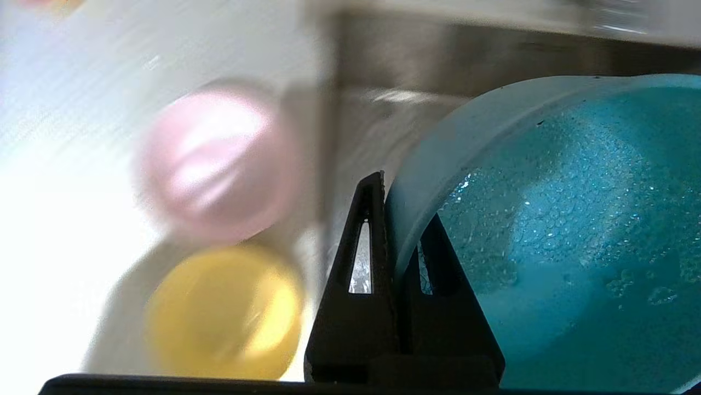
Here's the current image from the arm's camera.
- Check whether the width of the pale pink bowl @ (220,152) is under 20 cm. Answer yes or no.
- Yes
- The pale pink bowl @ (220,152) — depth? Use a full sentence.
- The estimated depth of the pale pink bowl @ (220,152) from the camera is 34.3 cm.
